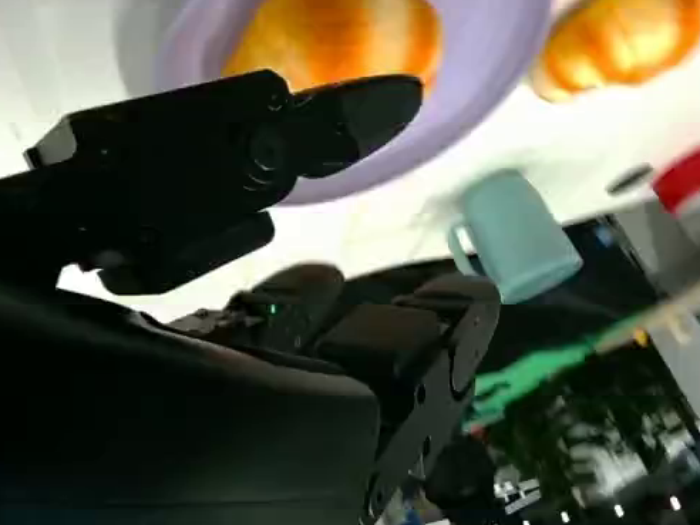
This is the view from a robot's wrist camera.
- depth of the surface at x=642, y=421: 3.673 m
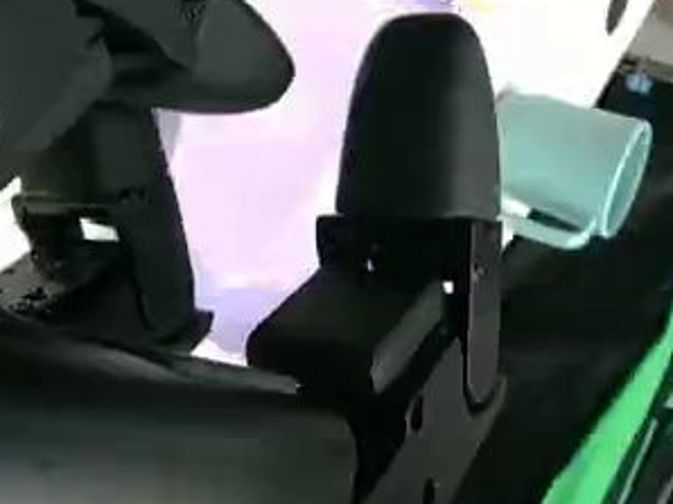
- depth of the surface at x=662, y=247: 1.082 m
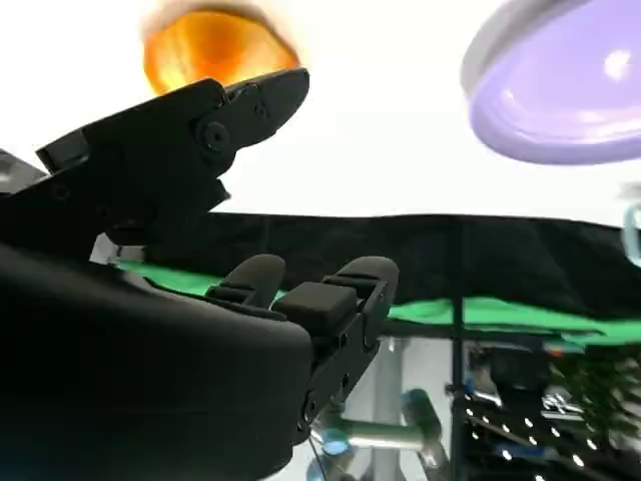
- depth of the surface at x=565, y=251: 0.868 m
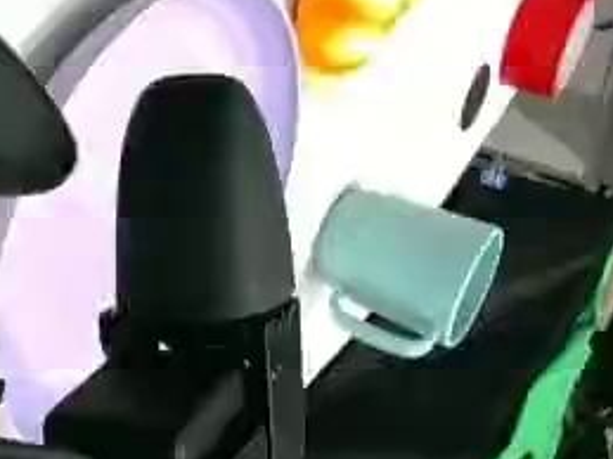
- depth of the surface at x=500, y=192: 1.229 m
